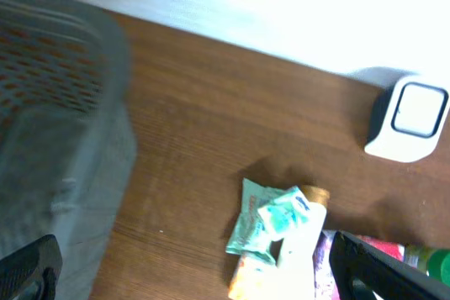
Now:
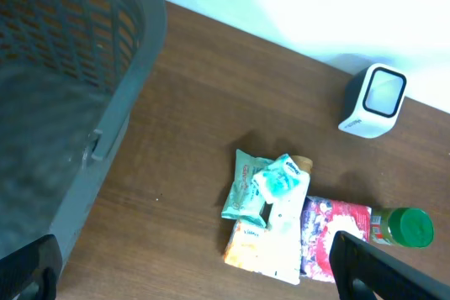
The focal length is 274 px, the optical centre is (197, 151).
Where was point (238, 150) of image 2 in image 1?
[245, 180]
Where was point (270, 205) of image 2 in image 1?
[279, 241]
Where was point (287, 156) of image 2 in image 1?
[296, 189]
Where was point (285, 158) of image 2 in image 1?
[294, 191]
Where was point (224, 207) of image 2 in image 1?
[229, 241]
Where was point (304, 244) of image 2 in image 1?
[317, 286]
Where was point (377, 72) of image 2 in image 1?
[408, 88]
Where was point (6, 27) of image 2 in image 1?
[15, 78]
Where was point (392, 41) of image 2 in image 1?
[425, 50]
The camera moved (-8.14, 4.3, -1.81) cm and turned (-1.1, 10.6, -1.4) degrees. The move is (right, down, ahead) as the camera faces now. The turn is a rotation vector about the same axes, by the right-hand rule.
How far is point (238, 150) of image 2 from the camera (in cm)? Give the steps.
Same point in image 1: (245, 180)
Lens distortion: small
Corrected for the turn = (245, 180) rotated by (1.1, -10.6, 1.4) degrees = (193, 175)
Disparity in x = 193 − 238 = -45 px
Pixels from centre = 193 − 197 = -4 px
Depth = (focal length × move right − pixels from centre × move ahead) / disparity = (274 × (-8.14) − (-4) × (-1.81)) / (-45) = (-2230.36 − 7.24) / (-45) = -2237.6 / (-45) = 49.7 cm
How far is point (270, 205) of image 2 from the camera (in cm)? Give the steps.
Same point in image 1: (279, 241)
Lens distortion: small
Corrected for the turn = (279, 241) rotated by (1.1, -10.6, 1.4) degrees = (224, 233)
Disparity in x = 224 − 270 = -46 px
Pixels from centre = 224 − 197 = 27 px
Depth = (focal length × move right − pixels from centre × move ahead) / disparity = (274 × (-8.14) − 27 × (-1.81)) / (-46) = (-2230.36 − (-48.87)) / (-46) = -2181.49 / (-46) = 47.4 cm
